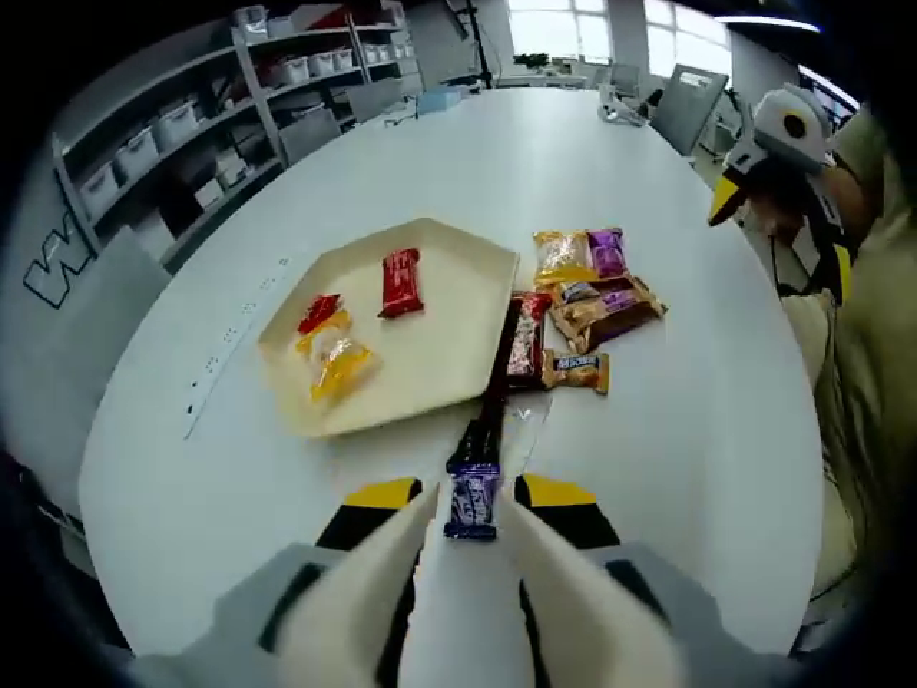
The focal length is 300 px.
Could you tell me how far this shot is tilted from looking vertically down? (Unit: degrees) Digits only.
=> 38
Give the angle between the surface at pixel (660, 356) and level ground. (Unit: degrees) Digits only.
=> 0
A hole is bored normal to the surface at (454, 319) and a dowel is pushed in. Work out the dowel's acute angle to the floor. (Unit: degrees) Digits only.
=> 89
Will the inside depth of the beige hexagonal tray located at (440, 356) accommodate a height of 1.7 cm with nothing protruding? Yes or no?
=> Yes.
